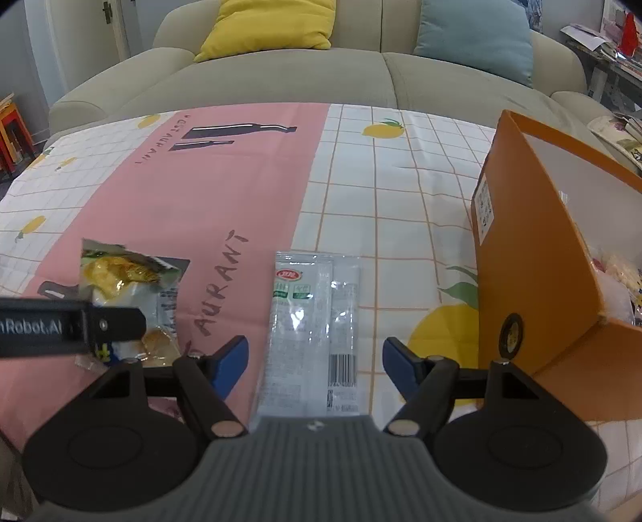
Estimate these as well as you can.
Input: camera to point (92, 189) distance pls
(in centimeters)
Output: about 33 cm
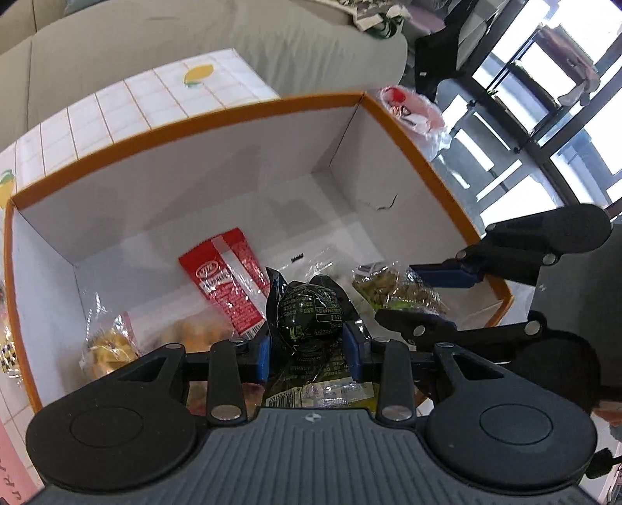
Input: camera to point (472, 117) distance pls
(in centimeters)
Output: about 158 cm
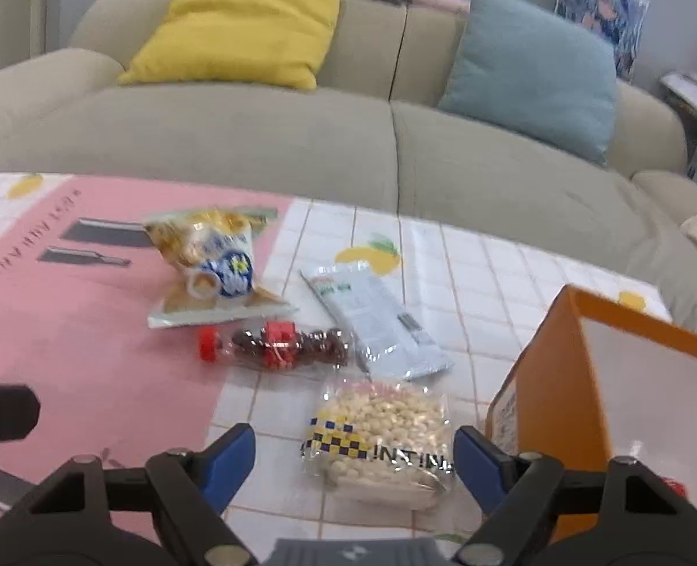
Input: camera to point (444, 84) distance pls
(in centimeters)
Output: about 104 cm
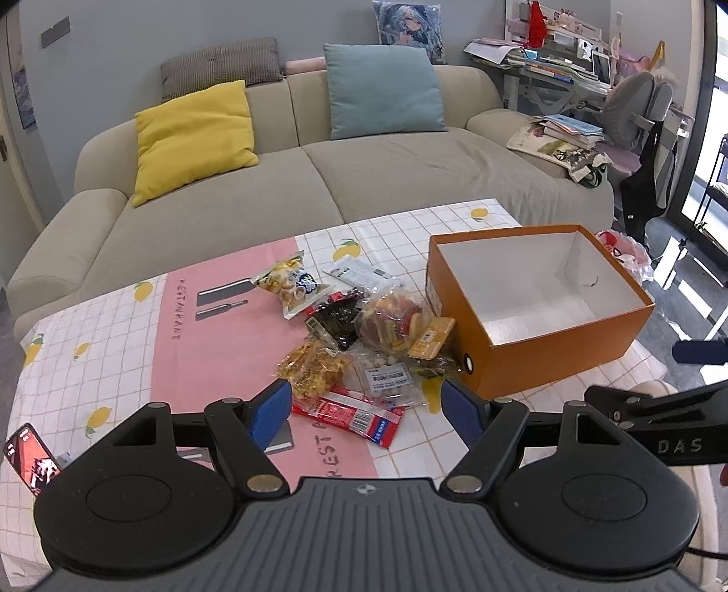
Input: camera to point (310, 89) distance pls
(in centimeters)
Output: about 116 cm
